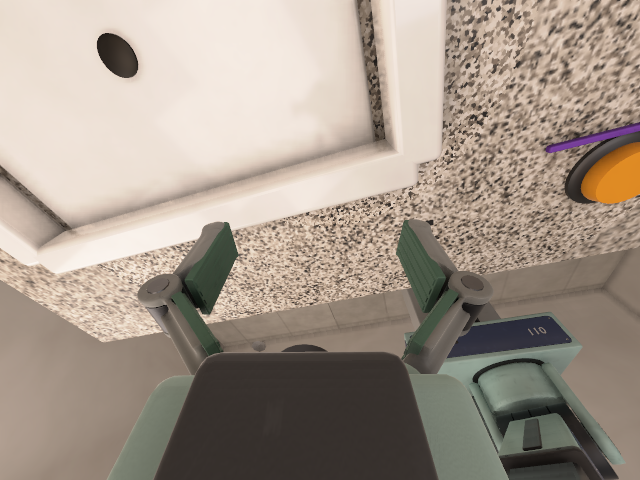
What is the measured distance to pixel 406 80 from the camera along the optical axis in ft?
0.762

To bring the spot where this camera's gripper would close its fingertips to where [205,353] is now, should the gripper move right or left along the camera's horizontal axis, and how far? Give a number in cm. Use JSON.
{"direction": "left", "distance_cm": 3.5}

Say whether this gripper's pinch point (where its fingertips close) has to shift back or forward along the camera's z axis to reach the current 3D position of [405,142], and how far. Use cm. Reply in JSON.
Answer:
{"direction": "forward", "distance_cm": 13.2}

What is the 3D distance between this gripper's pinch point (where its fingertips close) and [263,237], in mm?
309

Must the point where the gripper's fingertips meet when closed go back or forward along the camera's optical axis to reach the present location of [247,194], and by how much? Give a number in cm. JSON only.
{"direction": "forward", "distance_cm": 17.4}

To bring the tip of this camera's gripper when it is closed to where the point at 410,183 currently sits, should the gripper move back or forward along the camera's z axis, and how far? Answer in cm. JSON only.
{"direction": "forward", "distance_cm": 16.3}

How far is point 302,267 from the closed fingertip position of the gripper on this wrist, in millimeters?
344

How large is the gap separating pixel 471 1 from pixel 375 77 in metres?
0.111

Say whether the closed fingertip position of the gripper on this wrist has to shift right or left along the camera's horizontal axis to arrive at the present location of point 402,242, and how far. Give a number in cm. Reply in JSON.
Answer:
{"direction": "right", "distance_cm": 4.9}

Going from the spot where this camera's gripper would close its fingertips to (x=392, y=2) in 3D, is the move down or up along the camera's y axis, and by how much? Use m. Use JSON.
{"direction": "up", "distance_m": 0.202}

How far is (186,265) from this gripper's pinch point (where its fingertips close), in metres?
0.068

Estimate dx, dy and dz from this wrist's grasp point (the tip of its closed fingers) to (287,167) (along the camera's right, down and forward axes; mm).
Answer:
(-45, -104, 202)

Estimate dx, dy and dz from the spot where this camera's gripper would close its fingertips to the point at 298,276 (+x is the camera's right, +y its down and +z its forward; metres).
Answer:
(-0.043, 0.079, 0.354)

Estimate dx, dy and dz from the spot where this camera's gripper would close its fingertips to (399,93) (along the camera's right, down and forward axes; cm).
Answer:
(8.4, -15.0, 10.3)

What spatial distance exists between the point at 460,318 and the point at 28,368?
1728 mm

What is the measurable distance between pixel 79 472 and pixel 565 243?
2.073m

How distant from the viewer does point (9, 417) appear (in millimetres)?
949

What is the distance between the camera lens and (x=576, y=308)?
1.715 metres

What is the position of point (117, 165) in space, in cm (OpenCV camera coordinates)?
(-29.8, -11.0, 34.1)

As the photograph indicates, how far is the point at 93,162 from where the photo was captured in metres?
0.338
